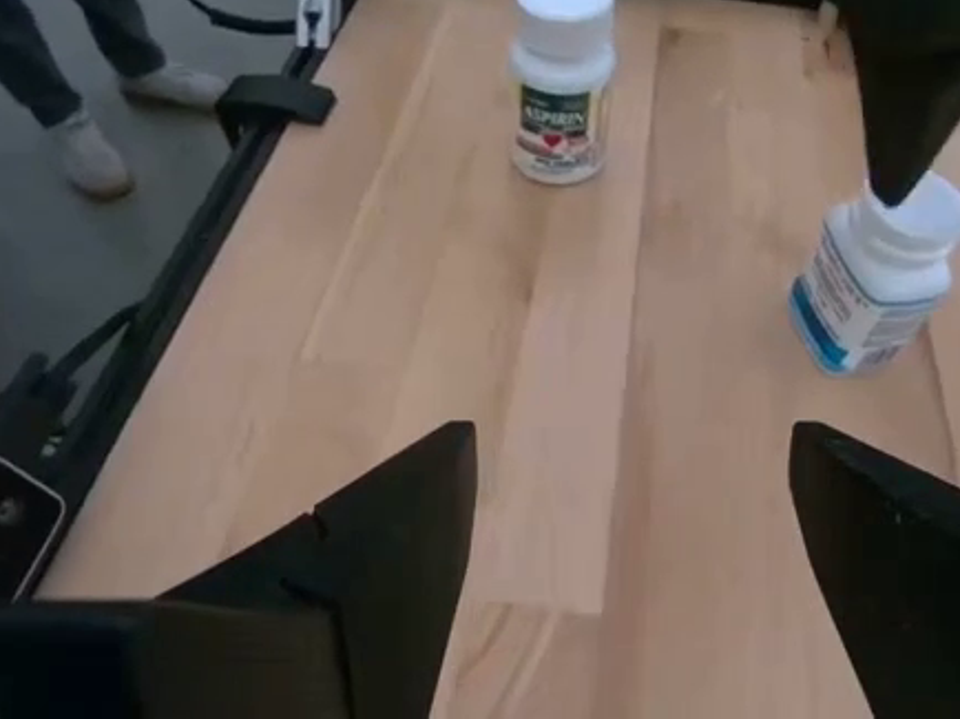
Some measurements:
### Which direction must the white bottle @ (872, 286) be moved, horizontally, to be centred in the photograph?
left

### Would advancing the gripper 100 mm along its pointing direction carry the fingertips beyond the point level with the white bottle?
nope

